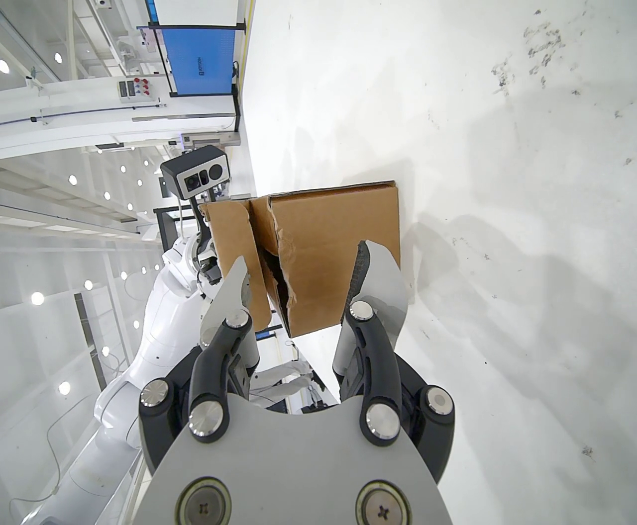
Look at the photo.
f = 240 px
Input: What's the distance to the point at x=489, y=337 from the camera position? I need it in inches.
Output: 4.1
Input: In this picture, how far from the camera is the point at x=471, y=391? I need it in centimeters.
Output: 11.9
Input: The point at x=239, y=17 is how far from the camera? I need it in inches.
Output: 101.5
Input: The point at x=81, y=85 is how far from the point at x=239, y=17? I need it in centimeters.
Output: 241.9
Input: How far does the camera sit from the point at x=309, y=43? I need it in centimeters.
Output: 20.7
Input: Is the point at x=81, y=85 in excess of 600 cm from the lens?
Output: no
